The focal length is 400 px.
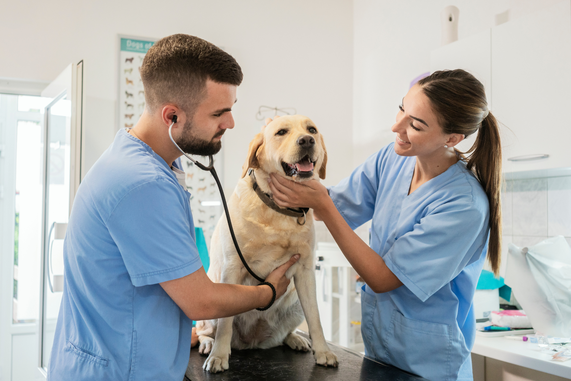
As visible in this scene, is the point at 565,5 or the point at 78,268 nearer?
the point at 78,268

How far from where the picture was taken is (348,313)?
3.17m

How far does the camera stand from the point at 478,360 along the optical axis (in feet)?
6.08

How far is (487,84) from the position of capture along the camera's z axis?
6.92 ft

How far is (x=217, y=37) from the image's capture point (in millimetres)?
3584

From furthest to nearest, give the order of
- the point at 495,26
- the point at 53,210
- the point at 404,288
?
the point at 53,210 > the point at 495,26 > the point at 404,288

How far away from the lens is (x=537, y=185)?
7.45 ft

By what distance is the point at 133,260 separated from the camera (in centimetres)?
81

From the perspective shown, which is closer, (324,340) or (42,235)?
(324,340)

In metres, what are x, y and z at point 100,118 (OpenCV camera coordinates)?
(-1.45, -0.56, 3.15)

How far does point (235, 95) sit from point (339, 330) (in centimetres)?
272

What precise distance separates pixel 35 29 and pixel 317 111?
2435 mm

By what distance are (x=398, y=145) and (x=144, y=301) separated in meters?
0.82

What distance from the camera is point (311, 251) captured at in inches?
53.2

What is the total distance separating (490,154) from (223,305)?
883 mm

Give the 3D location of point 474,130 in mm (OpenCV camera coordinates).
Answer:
(560, -178, 1192)

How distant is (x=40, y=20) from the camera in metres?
3.00

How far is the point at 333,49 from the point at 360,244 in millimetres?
3333

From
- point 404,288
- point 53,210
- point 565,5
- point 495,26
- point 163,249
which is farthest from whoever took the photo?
point 53,210

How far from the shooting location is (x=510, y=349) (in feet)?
5.56

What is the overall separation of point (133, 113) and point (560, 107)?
112 inches

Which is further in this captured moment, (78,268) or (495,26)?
(495,26)

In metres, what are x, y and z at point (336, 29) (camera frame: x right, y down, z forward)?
(0.52, -1.63, 4.09)
